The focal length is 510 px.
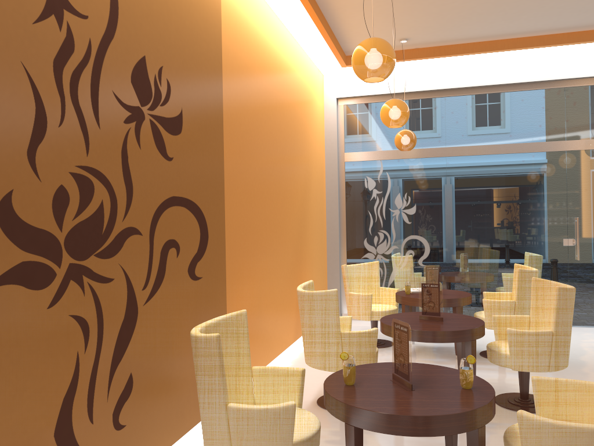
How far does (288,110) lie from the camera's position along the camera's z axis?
6.17m

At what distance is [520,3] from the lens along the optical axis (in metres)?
5.88

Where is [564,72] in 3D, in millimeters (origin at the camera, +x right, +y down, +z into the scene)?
(3757, -2117, 7234)

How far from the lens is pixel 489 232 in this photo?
7.58 metres

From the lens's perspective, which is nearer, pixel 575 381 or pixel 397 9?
pixel 575 381

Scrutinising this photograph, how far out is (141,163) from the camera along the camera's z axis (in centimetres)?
307

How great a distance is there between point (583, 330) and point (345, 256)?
11.4 feet

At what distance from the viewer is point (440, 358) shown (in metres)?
5.77

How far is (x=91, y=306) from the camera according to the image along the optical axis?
2612mm

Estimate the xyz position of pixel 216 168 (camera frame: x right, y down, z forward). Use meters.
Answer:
(-0.64, -0.44, 4.12)

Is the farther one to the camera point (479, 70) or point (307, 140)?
point (479, 70)

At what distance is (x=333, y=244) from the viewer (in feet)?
26.6

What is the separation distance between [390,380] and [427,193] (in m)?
5.41

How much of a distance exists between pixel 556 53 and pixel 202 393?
704cm

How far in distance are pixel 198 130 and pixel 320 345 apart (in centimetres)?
193

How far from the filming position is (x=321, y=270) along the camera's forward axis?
25.3 ft

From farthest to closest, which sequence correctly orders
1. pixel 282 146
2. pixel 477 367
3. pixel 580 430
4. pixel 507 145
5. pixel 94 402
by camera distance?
pixel 507 145
pixel 282 146
pixel 477 367
pixel 94 402
pixel 580 430

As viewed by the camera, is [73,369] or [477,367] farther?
[477,367]

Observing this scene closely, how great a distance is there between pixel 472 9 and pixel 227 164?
3714mm

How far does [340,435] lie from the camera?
3711 mm

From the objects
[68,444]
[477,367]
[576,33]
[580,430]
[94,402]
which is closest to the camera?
[580,430]

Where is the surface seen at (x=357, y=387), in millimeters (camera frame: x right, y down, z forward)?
(314, 852, 2666)

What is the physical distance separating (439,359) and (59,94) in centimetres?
477
